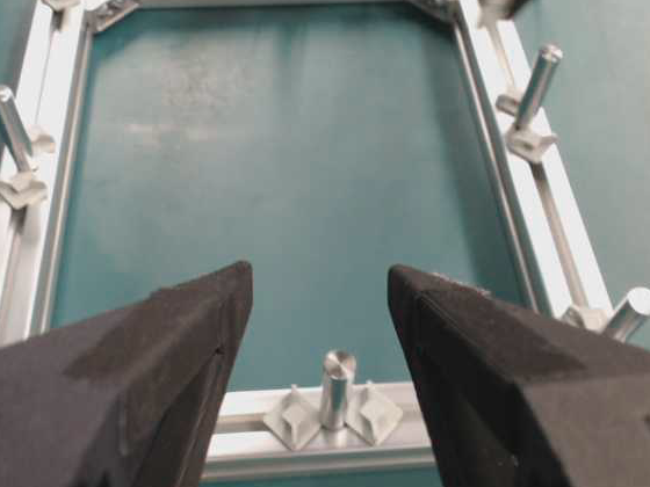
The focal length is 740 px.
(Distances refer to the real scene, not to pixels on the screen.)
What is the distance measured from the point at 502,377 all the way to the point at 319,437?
239 mm

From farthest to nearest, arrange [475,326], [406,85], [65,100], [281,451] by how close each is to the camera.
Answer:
[406,85]
[65,100]
[281,451]
[475,326]

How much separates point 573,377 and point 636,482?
15 mm

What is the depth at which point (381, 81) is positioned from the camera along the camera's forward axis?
1.582 ft

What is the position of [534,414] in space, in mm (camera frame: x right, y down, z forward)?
(21, 17, 74)

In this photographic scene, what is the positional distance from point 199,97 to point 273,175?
8.0 centimetres

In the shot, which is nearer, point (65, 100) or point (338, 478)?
point (338, 478)

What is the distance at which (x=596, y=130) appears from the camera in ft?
1.526

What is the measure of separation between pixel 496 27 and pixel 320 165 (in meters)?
0.153

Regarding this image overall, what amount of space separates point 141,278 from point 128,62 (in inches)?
6.77

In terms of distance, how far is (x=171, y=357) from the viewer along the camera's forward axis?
0.311 ft

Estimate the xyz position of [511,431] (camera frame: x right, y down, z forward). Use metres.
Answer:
(0.020, 0.021, 0.082)

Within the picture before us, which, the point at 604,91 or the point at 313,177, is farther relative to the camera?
the point at 604,91

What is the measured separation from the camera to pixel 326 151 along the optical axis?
44.5cm

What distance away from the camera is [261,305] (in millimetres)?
381

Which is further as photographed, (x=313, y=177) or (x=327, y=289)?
(x=313, y=177)

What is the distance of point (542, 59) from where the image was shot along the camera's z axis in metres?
0.384

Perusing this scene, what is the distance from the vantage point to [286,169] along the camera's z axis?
0.435m

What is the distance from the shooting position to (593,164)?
449 millimetres

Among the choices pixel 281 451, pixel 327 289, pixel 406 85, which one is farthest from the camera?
pixel 406 85

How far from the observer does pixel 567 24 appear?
524mm

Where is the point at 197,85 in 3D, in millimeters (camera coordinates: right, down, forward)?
(-82, -102, 473)

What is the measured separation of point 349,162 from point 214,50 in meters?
0.132
